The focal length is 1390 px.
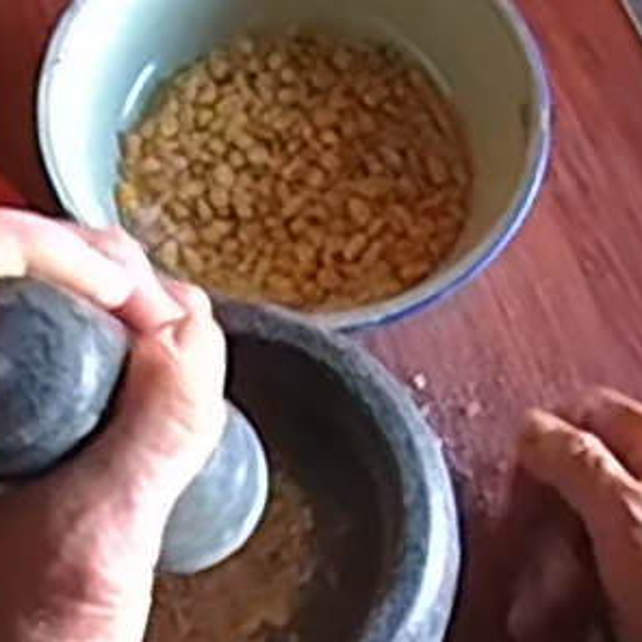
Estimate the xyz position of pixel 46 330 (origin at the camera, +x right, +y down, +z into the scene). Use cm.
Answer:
(-4.8, 0.2, 24.3)

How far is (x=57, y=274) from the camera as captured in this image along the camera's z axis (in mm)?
262

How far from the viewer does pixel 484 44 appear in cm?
57.9

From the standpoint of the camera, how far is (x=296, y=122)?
59.3 cm

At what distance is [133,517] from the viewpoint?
0.246 metres

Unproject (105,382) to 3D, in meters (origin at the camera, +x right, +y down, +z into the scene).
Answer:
(-0.039, 0.011, 0.249)

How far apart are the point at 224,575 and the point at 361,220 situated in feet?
0.547

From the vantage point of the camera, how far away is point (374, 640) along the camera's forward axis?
0.417 metres

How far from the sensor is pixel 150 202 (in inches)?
23.02

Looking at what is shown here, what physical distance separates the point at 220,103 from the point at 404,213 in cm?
9.7

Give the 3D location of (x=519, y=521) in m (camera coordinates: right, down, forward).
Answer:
(0.072, 0.072, 0.514)

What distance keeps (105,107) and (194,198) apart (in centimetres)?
5.5

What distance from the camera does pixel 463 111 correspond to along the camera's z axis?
600 millimetres

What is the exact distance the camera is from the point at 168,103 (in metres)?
0.605

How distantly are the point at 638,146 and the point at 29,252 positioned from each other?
42.2cm

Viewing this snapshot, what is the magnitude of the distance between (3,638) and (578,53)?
1.562 ft

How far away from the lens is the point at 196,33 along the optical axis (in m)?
0.602
